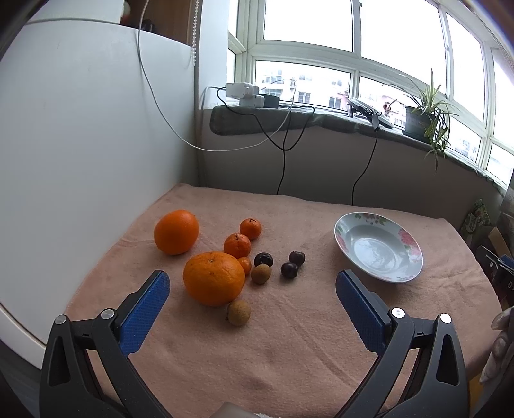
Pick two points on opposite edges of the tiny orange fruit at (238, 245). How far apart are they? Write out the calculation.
Physical span ≈ 4.0 cm
Opposite edges: (226, 239), (250, 252)
Apparent span = √((250 − 226)² + (252 − 239)²) = 27 px
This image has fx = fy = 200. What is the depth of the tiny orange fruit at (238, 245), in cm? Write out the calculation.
Distance from the camera = focal length × physical span ÷ apparent span = 200 × 4.0 ÷ 27 = 29.6 cm
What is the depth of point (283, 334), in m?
0.190
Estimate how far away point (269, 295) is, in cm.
23.8
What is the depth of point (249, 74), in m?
1.030
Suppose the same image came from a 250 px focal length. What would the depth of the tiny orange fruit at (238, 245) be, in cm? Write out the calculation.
Distance from the camera = focal length × physical span ÷ apparent span = 250 × 4.0 ÷ 27 = 37.0 cm
